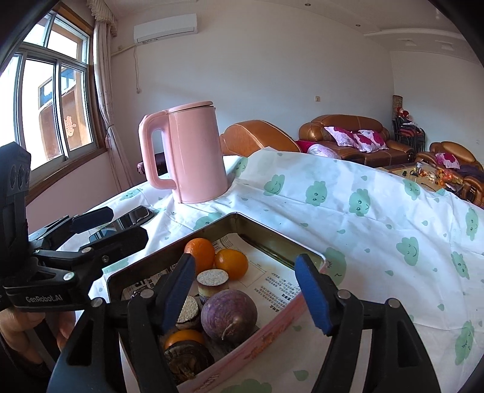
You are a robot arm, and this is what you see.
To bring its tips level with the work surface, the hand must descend 3.2 inches.
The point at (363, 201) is 0.7 inches above the work surface.
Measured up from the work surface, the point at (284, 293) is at 0.0 inches.
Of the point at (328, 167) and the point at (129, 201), the point at (129, 201) is lower.
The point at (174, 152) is 4.5 inches above the work surface.
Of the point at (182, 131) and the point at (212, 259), the point at (182, 131) is higher.
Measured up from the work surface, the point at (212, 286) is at 1.3 inches.
